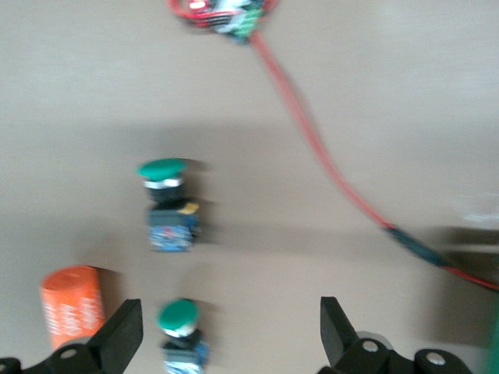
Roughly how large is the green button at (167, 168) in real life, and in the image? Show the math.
True size: about 3.8 cm
Endpoints: (138, 174), (185, 165)
Size in the image = sqrt((185 - 138)^2 + (174 - 165)^2) = 48 px
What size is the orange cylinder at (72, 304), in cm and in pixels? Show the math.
True size: about 7.0 cm
Endpoints: (66, 268), (79, 338)
Size in the image = sqrt((79 - 66)^2 + (338 - 268)^2) = 71 px
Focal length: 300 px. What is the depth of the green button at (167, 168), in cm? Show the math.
Depth = focal length * true size / size in the image = 300 * 3.8 / 48 = 23.8 cm
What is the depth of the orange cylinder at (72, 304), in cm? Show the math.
Depth = focal length * true size / size in the image = 300 * 7.0 / 71 = 29.6 cm
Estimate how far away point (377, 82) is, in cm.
22.6
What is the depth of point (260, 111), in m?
0.246
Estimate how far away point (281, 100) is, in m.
0.240
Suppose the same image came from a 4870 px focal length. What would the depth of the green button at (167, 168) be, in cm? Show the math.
Depth = focal length * true size / size in the image = 4870 * 3.8 / 48 = 385.5 cm
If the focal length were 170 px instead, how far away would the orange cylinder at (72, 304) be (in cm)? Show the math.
Depth = focal length * true size / size in the image = 170 * 7.0 / 71 = 16.8 cm
